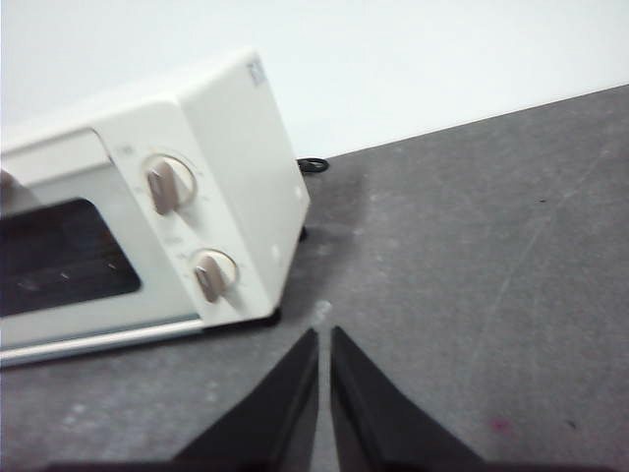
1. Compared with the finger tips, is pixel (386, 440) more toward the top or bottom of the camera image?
Bottom
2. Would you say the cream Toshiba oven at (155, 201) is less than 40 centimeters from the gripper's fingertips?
Yes
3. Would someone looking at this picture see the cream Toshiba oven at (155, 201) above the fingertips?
Yes
